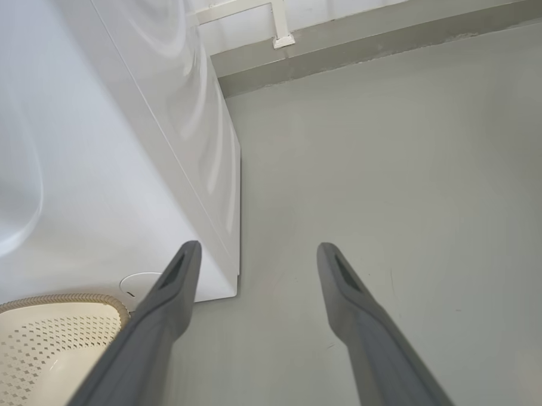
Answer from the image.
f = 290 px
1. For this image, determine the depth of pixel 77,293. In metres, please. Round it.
It's roughly 0.37 m from the lens.
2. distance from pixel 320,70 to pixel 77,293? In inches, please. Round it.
About 33 in, straight-line.
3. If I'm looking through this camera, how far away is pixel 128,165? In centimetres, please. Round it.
25 cm, roughly.
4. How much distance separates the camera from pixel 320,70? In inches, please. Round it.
35 in, roughly.
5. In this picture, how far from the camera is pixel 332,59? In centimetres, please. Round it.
Roughly 87 cm from the viewpoint.
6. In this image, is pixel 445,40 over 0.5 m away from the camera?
Yes.
